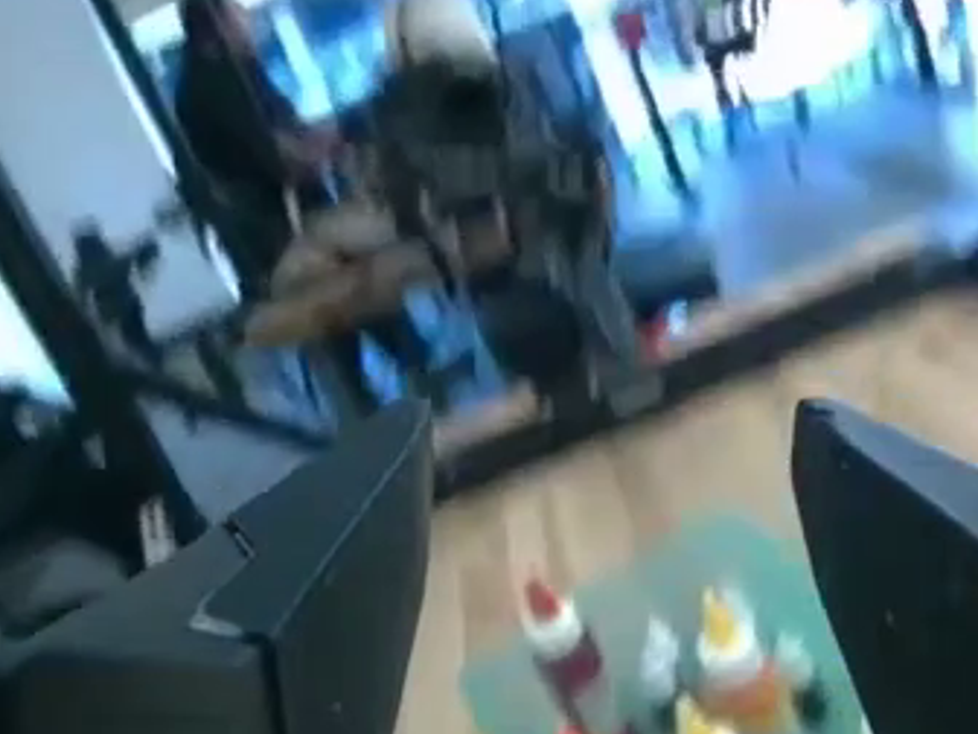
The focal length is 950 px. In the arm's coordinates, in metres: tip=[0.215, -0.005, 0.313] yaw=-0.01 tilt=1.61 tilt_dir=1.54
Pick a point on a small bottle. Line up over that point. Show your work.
Small bottle: at (743, 685)
Where the gripper would land: below the image
Offset right in the image ≈ -0.026 m
Offset up in the image ≈ 0.230 m
Image right, in the arm's axes = (cos(yaw), sin(yaw)) = (cos(-0.01), sin(-0.01)) = (1.000, -0.010)
Image up, in the arm's axes = (-sin(yaw), cos(yaw)) = (0.010, 1.000)
Move = offset right * image right + offset up * image up = -0.026 * (1.000, -0.010) + 0.230 * (0.010, 1.000) = (-0.024, 0.230) m
Target = tip + move = (0.215, -0.005) + (-0.024, 0.230) = (0.191, 0.225) m
Length of the move = sqrt((-0.024)^2 + 0.230^2) = 0.231 m
Lined up already (within 0.02 m)? 0.231 >= 0.02, so no
